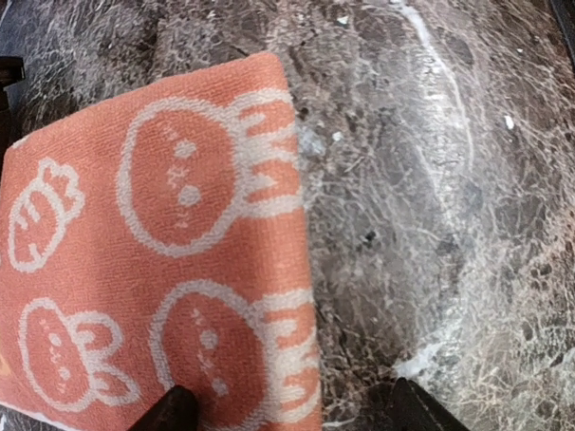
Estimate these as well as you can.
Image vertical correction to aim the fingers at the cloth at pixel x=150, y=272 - Up.
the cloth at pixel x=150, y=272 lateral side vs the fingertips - Left.
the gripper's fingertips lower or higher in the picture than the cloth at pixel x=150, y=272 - Lower.
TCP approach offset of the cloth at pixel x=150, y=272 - 0.5 inches.
